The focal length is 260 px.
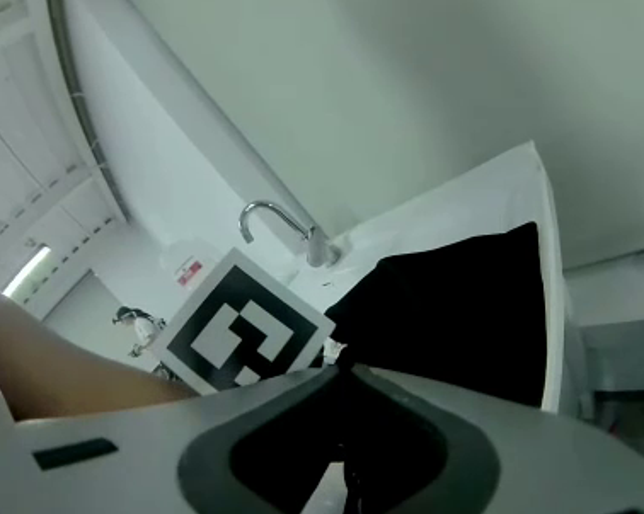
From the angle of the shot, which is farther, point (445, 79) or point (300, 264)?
point (300, 264)

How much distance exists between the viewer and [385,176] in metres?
0.621

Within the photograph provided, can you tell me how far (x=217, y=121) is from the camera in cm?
81.5

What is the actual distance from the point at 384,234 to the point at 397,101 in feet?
0.939

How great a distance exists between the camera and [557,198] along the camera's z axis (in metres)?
0.386

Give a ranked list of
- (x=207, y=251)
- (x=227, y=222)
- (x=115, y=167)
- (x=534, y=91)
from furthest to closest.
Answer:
(x=115, y=167), (x=207, y=251), (x=227, y=222), (x=534, y=91)

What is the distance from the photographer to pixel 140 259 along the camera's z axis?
3807 millimetres

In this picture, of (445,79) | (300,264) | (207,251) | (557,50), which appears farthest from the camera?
(207,251)

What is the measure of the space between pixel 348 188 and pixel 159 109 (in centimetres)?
74.0

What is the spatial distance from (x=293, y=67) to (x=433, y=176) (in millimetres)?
438

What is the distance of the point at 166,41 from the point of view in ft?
2.378

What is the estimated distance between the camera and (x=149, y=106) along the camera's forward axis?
2.595ft

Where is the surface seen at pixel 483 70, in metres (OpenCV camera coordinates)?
(0.278, -0.326, 0.329)

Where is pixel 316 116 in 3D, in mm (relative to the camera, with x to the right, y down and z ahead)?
(-21, -366, 613)

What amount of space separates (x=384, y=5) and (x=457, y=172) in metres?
0.374

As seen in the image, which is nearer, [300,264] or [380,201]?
[380,201]

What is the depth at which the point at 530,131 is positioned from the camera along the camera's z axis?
1.144ft

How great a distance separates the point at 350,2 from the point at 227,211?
824mm

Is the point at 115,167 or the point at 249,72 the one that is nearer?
the point at 249,72

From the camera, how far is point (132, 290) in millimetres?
3729

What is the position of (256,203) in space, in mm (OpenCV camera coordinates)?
(-166, -133, 629)

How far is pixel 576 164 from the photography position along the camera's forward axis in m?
0.324

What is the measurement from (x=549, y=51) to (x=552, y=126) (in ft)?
0.439
